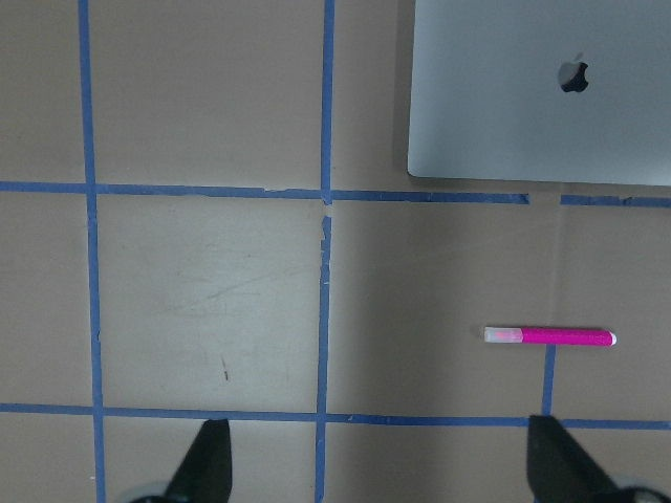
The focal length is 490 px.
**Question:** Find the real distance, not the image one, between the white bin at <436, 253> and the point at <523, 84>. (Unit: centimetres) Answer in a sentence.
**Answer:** I don't see a white bin.

**Question:** Is there a pen in view? Write 1 for yes and 0 for no.
**Answer:** 1

